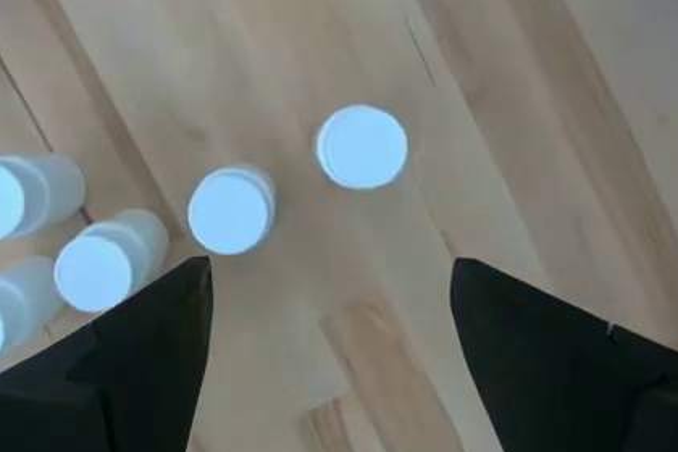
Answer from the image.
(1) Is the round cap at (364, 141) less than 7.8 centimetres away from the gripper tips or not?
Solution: Nope.
